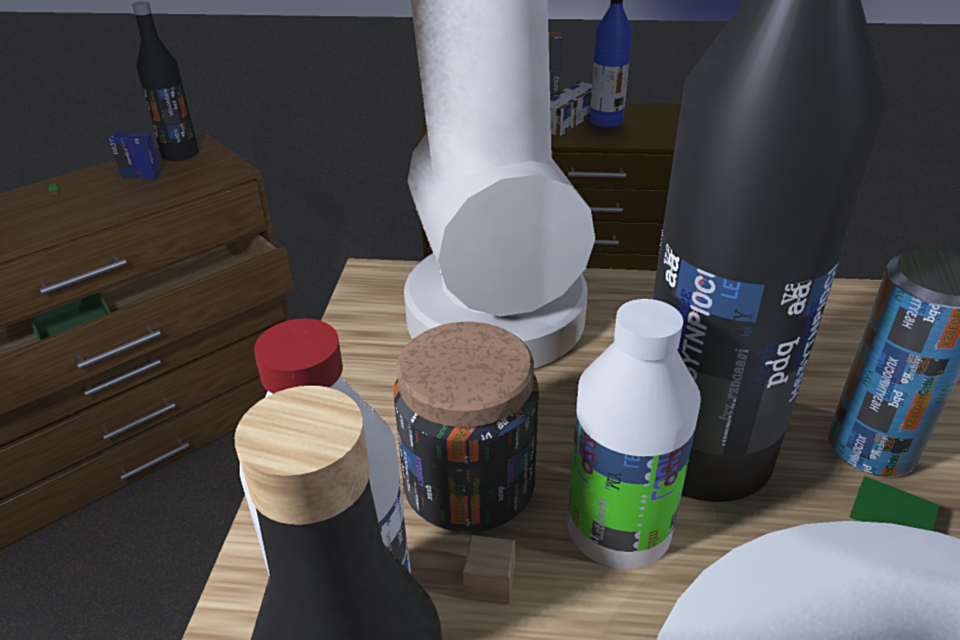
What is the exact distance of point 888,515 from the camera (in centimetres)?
43.1

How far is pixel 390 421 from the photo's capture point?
0.514 meters

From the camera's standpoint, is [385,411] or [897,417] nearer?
[897,417]

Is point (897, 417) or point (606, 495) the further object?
point (897, 417)

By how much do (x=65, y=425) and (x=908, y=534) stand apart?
4.945 ft

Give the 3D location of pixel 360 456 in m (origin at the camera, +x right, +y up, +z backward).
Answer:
(-0.029, -0.033, -0.184)

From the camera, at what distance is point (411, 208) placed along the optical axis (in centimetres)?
266.1

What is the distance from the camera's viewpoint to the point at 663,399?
35.7 centimetres

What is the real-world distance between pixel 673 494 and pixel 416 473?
136mm

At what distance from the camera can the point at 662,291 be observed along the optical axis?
1.338ft

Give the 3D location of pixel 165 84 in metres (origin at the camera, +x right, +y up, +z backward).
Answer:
(-0.611, 0.458, -1.496)

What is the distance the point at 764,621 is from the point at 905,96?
12.122ft

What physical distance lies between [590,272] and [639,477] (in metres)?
0.304

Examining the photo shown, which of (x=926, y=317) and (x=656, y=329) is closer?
(x=656, y=329)

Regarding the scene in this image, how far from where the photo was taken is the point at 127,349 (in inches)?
56.24

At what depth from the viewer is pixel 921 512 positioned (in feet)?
1.417

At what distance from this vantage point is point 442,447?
1.296 ft
